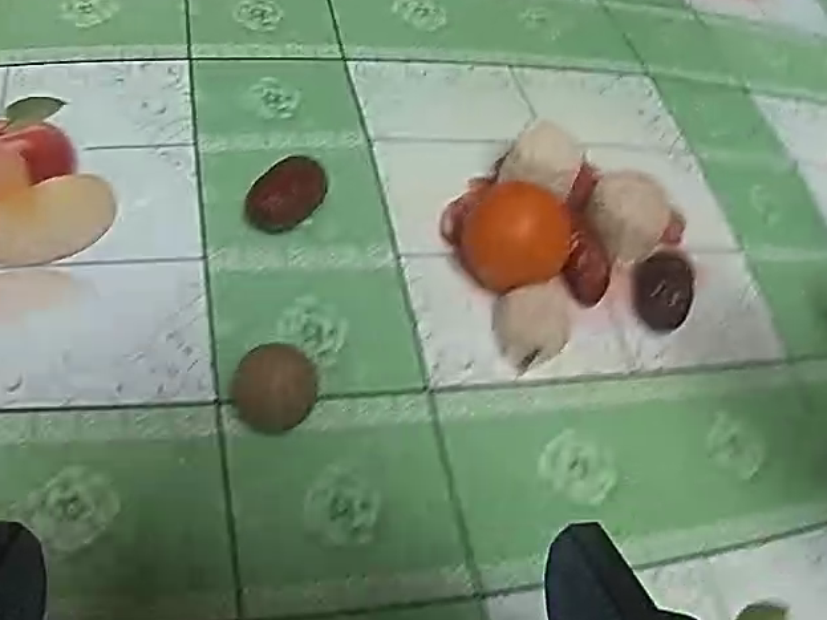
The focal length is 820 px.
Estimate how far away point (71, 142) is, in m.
0.262
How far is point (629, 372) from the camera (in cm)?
23.4
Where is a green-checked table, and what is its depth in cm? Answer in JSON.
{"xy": [571, 56], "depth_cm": 32.0}
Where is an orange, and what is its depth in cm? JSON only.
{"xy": [518, 235], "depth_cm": 22.6}
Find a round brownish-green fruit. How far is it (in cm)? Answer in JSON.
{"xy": [275, 388], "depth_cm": 21.0}
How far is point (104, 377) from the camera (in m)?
0.214
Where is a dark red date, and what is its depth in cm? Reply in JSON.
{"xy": [286, 191], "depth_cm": 23.7}
